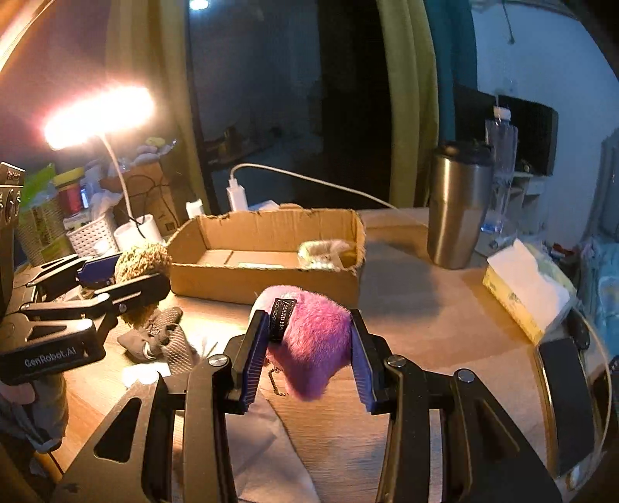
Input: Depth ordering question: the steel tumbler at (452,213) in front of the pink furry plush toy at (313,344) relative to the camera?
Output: Nope
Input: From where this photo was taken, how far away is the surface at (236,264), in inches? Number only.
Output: 13.9
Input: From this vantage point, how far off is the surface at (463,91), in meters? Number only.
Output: 0.856
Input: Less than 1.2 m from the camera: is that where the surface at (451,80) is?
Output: Yep
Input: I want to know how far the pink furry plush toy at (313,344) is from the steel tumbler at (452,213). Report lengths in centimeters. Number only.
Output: 25.2
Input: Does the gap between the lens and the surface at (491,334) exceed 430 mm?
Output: Nope
